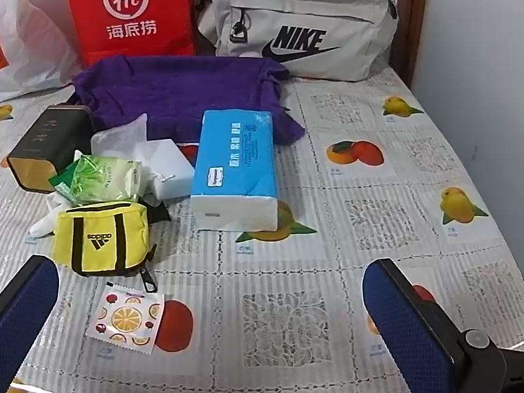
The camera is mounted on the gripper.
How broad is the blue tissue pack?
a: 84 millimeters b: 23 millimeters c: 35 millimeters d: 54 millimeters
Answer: a: 84 millimeters
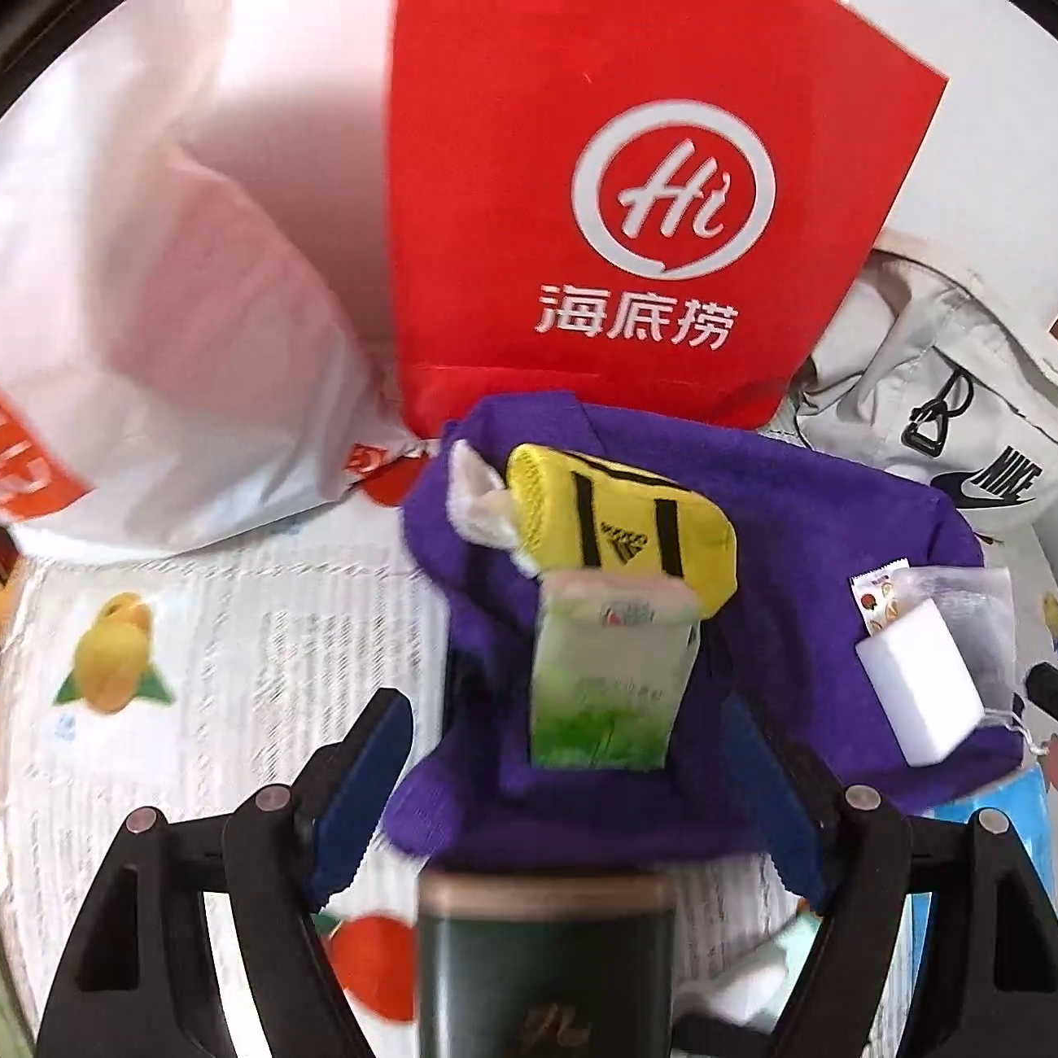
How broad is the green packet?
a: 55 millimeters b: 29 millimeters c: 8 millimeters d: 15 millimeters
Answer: a: 55 millimeters
